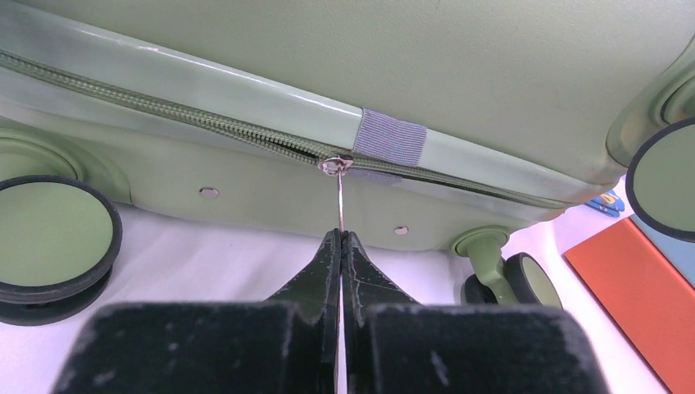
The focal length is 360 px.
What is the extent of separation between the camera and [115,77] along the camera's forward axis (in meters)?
0.125

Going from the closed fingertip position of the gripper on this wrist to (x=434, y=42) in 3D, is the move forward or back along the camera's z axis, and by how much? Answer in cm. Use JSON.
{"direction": "back", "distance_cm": 1.8}

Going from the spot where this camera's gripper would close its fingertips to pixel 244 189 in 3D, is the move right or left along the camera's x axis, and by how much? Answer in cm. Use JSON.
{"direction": "left", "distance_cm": 5.3}

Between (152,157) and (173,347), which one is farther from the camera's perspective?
(152,157)

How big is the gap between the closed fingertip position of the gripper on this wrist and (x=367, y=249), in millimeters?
127

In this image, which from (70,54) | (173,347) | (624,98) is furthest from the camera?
(624,98)

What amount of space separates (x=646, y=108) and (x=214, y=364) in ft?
0.636

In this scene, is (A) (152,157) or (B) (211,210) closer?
(A) (152,157)

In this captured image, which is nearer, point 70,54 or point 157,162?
point 70,54

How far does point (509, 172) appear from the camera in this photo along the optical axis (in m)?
0.174

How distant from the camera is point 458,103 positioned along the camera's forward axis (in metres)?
0.149

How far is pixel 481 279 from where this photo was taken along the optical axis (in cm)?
25.5

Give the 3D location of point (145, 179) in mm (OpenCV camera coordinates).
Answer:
(-104, -10, 182)

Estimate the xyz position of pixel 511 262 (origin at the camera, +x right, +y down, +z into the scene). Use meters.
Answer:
(0.120, 0.046, 0.257)

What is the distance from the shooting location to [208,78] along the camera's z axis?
129 mm

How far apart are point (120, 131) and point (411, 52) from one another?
127 millimetres

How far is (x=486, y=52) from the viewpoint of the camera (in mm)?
135

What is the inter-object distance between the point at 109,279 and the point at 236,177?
88 mm

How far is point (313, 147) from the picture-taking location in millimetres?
148

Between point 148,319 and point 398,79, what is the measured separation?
128 millimetres

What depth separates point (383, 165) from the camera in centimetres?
16.3

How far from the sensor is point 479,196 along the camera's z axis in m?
0.192

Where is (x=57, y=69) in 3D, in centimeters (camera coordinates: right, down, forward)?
(-9.9, -4.4, 12.1)

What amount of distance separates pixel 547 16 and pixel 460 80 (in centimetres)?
3.7

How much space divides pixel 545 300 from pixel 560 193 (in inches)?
3.94

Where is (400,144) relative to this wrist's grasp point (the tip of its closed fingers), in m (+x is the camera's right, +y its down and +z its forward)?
(0.025, -0.040, 0.005)

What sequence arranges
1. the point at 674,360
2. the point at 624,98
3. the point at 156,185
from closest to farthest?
the point at 624,98, the point at 156,185, the point at 674,360
